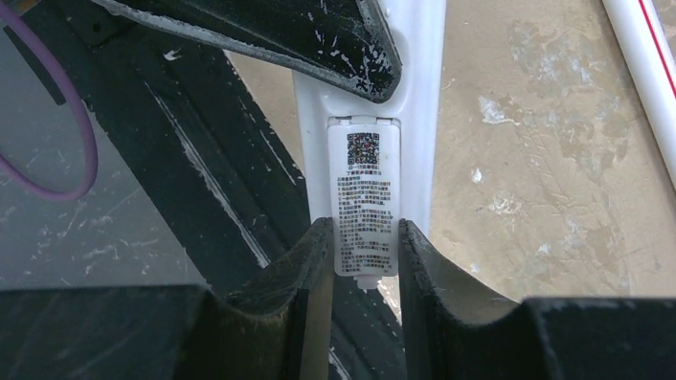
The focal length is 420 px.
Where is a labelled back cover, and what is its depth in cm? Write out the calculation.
Pixel: (366, 197)
Edge pixels: (331, 203), (399, 202)
Size in pixels = sqrt((399 - 331)^2 + (203 - 202)^2) = 68 px
Physical size ≈ 2.3 cm
Distance = focal length * physical size / size in pixels = 420 * 2.3 / 68 = 14.2 cm
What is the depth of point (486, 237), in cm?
31.1
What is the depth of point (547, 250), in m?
0.311
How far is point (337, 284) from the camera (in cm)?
32.2
